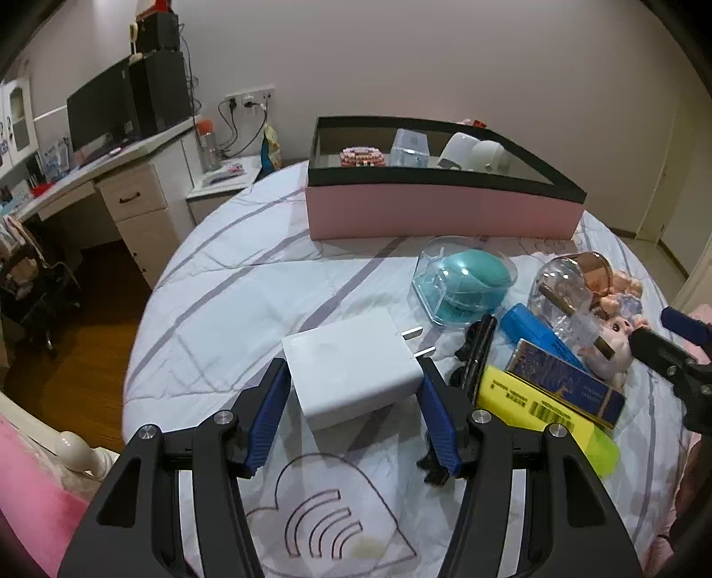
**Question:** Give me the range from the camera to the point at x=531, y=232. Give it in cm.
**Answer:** That's 21.6 centimeters.

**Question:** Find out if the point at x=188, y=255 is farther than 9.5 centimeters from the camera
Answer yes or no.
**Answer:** Yes.

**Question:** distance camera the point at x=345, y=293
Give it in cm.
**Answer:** About 16.9 centimeters from the camera.

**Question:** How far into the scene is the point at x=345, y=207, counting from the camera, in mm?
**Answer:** It's about 193 millimeters away.

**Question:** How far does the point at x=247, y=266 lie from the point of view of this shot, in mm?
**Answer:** Maybe 186 millimeters.

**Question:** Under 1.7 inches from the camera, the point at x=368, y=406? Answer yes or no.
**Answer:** No.

